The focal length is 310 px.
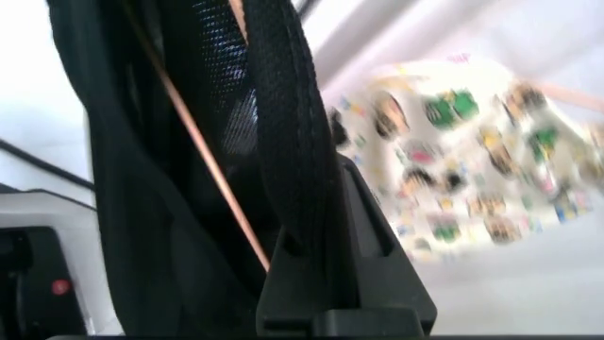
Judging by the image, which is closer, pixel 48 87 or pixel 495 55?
pixel 495 55

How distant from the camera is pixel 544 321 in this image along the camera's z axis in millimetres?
698

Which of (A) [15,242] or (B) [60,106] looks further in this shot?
(B) [60,106]

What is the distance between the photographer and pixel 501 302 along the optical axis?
759 mm

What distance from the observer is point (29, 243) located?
2.051 feet

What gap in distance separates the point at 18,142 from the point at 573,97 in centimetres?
145.3

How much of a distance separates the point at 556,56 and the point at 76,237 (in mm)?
1081

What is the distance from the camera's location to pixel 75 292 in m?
0.621

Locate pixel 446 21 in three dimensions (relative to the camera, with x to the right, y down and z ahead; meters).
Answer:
(0.371, -0.375, 0.764)

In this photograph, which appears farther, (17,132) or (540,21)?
(17,132)

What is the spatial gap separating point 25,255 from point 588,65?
1.167 m

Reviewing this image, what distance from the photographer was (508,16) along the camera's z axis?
658 mm

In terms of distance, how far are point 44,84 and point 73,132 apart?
0.197 m

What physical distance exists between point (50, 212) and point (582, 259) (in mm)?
1147

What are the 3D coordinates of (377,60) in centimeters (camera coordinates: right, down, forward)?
(23.8, -33.5, 93.7)

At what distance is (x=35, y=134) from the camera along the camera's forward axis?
0.962 meters

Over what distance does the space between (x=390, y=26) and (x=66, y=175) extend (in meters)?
1.088

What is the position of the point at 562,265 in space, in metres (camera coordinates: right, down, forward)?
(0.568, 0.206, 0.656)

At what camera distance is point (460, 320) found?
840mm

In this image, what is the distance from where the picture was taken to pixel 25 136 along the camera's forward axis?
95.1 centimetres

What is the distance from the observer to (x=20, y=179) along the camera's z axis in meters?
0.913
